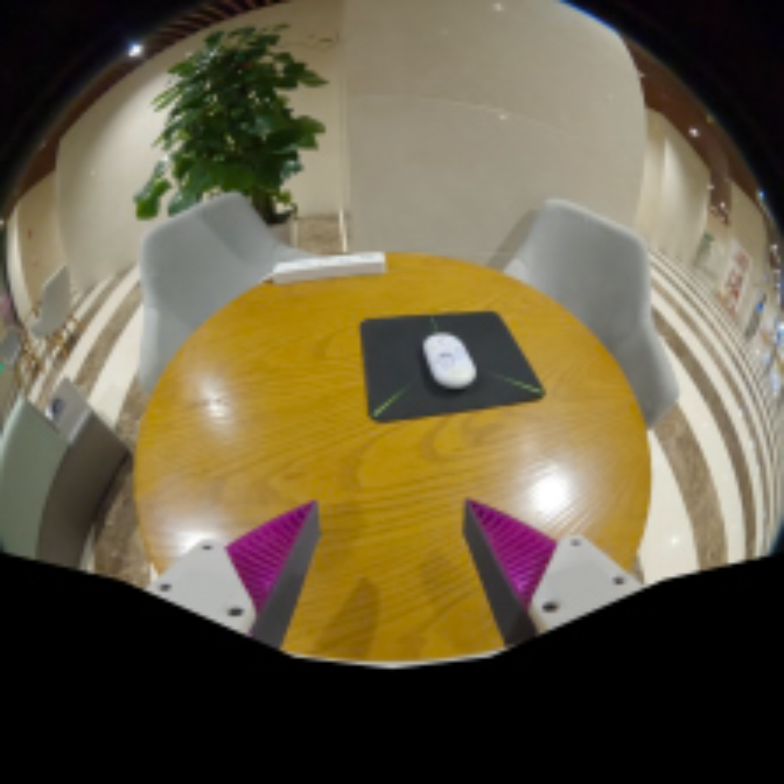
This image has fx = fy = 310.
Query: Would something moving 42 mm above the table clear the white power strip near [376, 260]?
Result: Yes.
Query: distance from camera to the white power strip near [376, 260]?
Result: Approximately 588 mm.
